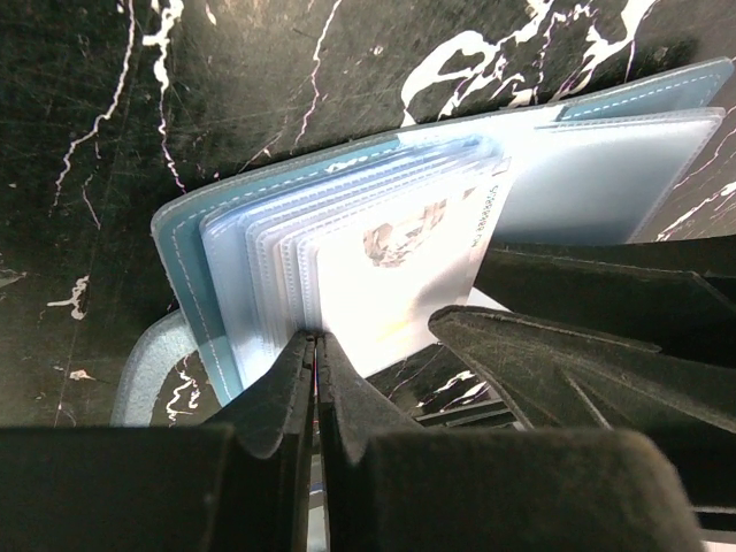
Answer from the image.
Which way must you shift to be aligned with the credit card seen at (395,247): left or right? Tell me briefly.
Relative to my fingers, the credit card seen at (395,247) is on my right.
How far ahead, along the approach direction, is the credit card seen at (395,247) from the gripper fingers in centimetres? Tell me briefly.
The axial distance from the jaws to the credit card seen at (395,247) is 0.6 cm.
